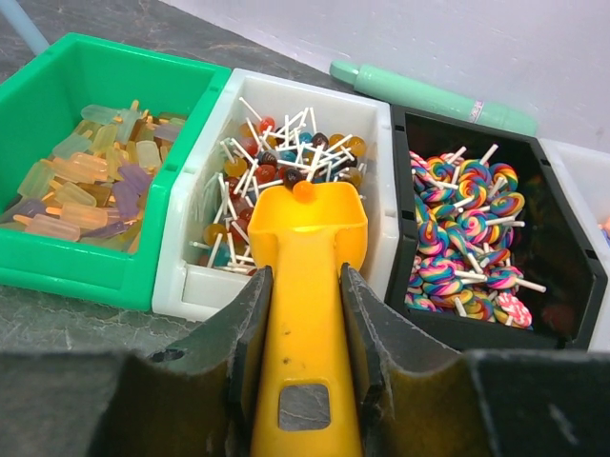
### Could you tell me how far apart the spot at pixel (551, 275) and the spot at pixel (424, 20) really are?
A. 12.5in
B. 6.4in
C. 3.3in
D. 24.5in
A

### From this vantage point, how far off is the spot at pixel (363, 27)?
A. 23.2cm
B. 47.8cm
B

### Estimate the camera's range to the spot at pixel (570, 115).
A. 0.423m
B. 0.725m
A

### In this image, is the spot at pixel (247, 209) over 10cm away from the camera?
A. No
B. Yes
B

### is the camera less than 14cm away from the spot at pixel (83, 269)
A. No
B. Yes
A

